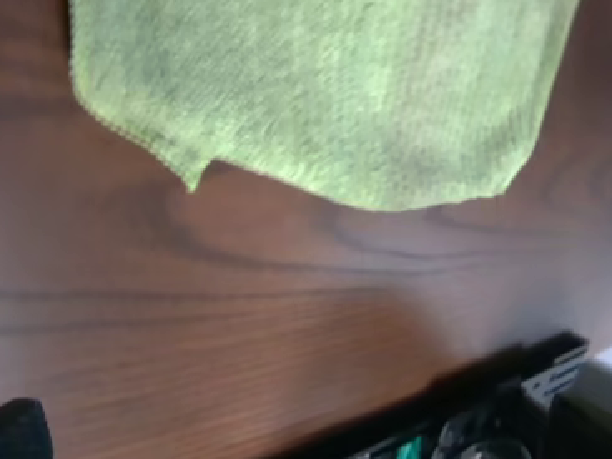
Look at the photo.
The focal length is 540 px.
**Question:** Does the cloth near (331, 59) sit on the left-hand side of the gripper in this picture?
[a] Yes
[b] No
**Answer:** [b]

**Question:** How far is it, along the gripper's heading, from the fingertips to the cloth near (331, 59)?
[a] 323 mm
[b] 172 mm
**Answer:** [b]

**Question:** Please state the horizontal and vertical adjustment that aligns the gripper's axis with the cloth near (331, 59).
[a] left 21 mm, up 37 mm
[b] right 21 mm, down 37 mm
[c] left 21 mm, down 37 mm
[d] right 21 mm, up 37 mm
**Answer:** [d]

